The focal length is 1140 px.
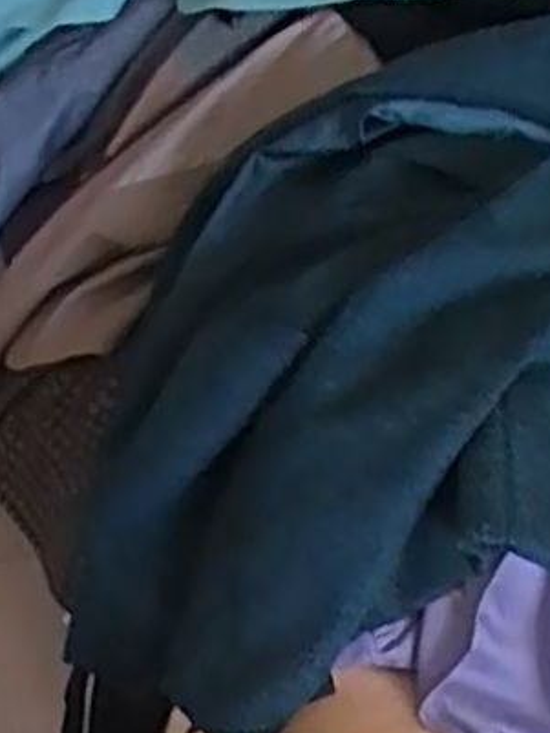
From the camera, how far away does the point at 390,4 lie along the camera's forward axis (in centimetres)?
89.7

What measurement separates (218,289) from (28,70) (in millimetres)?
391

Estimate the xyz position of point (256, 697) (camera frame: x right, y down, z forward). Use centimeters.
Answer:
(-1.1, 19.1, 66.3)

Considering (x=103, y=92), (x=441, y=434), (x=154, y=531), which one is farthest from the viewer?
(x=103, y=92)

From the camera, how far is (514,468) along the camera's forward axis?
63.2 cm

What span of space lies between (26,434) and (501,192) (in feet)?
1.503

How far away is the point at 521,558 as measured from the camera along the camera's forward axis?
2.097ft

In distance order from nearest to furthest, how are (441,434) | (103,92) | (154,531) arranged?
(441,434) < (154,531) < (103,92)

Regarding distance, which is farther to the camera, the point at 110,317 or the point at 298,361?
the point at 110,317

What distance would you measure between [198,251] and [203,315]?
54 mm

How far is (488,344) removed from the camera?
0.632 m

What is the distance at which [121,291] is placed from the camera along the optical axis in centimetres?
89.3

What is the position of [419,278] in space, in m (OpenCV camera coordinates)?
(0.085, -0.052, 0.674)

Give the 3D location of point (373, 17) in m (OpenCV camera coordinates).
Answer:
(0.078, -0.277, 0.898)

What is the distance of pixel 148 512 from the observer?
763 mm

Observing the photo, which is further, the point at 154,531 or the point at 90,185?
the point at 90,185

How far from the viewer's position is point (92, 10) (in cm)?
105.2

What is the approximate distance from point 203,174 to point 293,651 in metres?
0.408

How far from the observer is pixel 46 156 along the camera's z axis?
3.447 feet

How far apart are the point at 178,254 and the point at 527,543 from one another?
1.134 ft

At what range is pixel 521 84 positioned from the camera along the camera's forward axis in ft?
2.595

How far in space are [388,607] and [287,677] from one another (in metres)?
0.071
